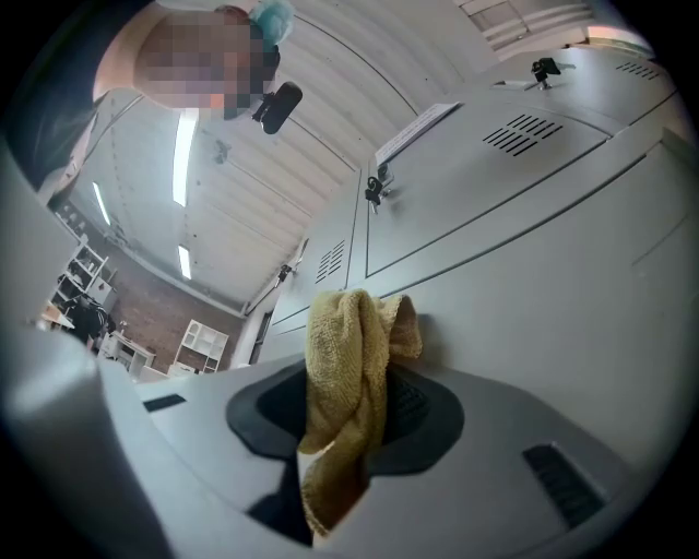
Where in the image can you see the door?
(568, 284)

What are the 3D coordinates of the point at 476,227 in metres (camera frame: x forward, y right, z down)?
(0.097, 0.089, -0.034)

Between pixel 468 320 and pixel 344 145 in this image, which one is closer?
pixel 468 320

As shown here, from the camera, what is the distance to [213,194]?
1574 mm

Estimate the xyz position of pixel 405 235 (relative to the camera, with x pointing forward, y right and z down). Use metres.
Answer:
(0.154, 0.055, -0.039)

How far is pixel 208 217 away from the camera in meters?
1.85

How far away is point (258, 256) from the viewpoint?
243.0cm

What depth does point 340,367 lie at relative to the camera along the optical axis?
0.227 ft

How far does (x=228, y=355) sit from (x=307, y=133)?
15.379 ft

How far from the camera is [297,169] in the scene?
1.40 meters

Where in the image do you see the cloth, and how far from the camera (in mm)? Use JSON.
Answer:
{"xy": [351, 382], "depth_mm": 69}

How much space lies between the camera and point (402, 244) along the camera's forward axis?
15.2 cm

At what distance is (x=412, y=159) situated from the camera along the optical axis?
0.22 m

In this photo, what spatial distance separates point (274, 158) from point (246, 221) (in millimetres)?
959

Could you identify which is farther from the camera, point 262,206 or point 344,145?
point 262,206

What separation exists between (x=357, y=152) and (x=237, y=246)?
2.17 metres

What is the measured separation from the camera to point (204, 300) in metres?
3.42

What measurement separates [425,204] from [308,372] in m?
0.17

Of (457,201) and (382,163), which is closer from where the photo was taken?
(457,201)
